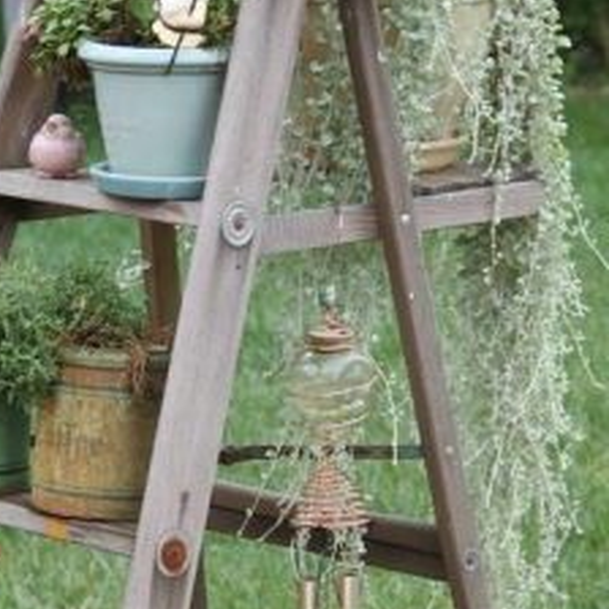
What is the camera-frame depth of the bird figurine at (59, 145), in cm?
890.5
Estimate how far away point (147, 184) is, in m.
8.485
